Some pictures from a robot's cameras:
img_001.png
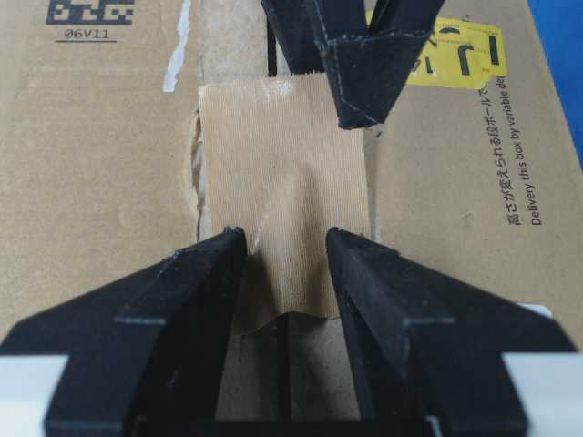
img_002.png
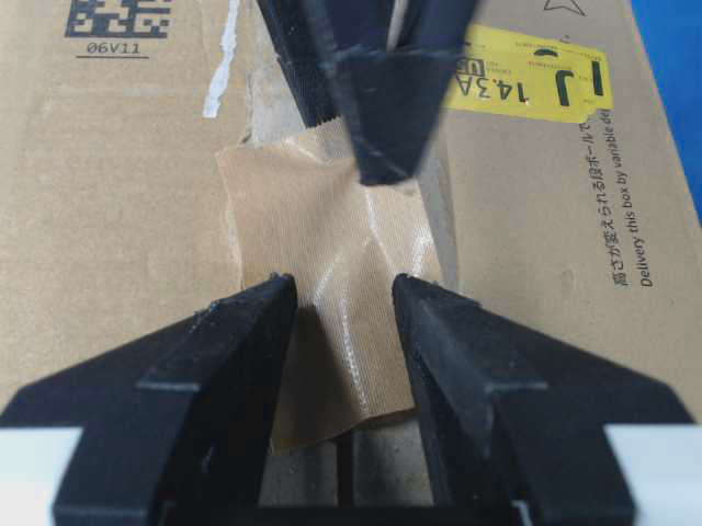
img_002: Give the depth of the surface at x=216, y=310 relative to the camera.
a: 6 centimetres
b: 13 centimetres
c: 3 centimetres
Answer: b
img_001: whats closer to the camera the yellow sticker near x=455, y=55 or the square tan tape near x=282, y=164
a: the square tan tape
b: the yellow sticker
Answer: a
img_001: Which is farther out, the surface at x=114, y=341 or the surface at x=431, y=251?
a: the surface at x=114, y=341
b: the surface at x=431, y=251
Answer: b
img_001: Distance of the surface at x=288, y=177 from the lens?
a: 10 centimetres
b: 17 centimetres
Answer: b
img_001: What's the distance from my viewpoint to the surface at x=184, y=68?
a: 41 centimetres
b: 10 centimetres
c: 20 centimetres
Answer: c
